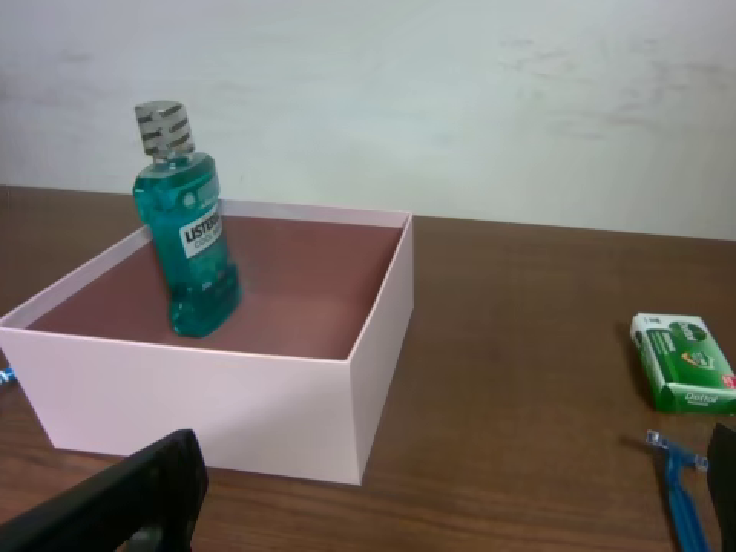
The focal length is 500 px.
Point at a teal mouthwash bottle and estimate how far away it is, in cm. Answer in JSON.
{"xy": [177, 184], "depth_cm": 34.0}
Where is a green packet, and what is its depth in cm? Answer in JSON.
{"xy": [690, 376], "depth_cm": 34.0}
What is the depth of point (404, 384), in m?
0.364
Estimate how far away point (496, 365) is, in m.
0.385
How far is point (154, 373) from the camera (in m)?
0.255
